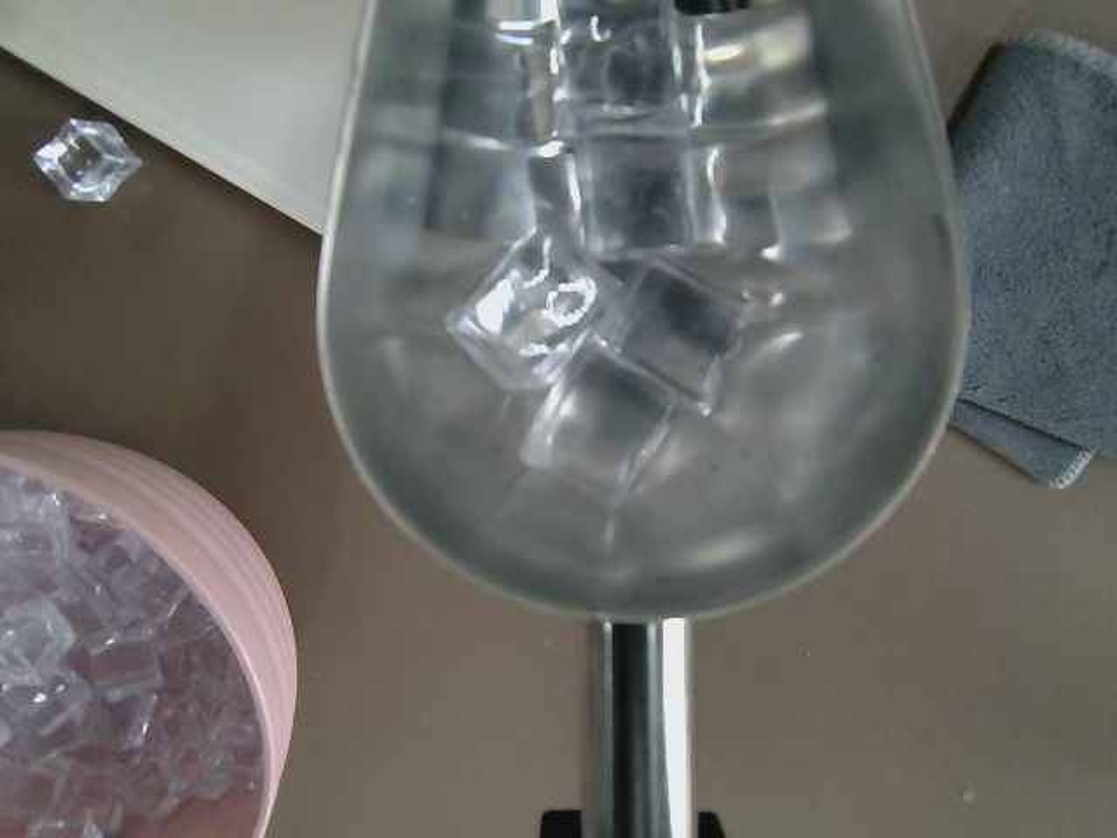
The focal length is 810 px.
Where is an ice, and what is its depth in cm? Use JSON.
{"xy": [88, 161], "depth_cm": 30.5}
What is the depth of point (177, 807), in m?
0.330
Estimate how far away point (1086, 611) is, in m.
0.329
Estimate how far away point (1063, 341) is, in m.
0.291
